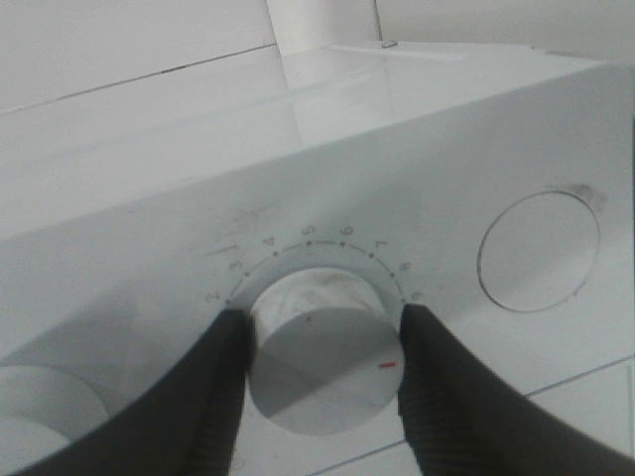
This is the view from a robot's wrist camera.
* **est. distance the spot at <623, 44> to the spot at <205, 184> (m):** 0.12
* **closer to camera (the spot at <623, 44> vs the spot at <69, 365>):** spot at <69, 365>
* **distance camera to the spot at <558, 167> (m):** 0.12
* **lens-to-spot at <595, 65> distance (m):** 0.12
